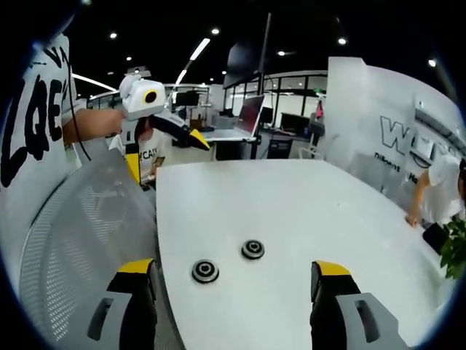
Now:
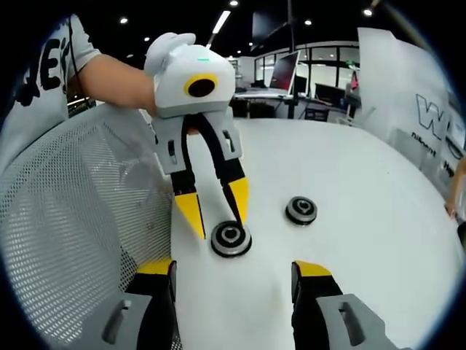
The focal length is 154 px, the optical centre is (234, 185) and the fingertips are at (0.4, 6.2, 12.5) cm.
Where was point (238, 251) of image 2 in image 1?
[211, 278]
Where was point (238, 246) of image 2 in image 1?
[211, 275]
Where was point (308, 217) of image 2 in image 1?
[258, 254]
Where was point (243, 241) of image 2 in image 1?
[213, 272]
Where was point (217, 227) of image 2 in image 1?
[196, 263]
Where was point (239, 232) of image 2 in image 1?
[210, 267]
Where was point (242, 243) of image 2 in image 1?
[212, 273]
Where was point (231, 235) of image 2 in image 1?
[205, 269]
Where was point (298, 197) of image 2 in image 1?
[250, 240]
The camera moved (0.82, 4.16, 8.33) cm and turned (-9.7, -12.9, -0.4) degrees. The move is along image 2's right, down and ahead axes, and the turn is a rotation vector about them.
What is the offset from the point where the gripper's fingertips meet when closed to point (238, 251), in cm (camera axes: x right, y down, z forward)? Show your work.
In image 1: (211, 278)
Lens distortion: too large to triangulate
Estimated depth ~ 14.4 cm
Right of the camera ~ 0.4 cm
Down from the camera ~ 6.5 cm
Offset = (right, down, depth) - fingertips = (0.4, 6.5, 14.4) - (0.4, 6.2, 12.5) = (0.0, 0.3, 1.9) cm
Would the fingertips close on that exact spot? no
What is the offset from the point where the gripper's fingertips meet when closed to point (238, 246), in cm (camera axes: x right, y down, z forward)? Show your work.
In image 1: (211, 275)
Lens distortion: too large to triangulate
Estimated depth ~ 14.6 cm
Right of the camera ~ 0.4 cm
Down from the camera ~ 6.1 cm
Offset = (right, down, depth) - fingertips = (0.4, 6.1, 14.6) - (0.4, 6.2, 12.5) = (0.0, -0.1, 2.1) cm
Would the fingertips close on that exact spot? no
